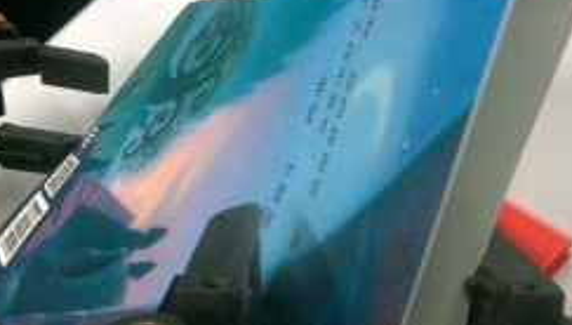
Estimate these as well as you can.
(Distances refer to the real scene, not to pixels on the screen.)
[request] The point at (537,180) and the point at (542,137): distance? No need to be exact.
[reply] 2 cm
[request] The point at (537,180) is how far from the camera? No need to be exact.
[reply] 18 cm
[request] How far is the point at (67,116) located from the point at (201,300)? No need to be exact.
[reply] 34 cm
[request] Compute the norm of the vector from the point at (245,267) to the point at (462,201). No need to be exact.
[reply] 4 cm
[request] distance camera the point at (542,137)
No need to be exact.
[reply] 19 cm
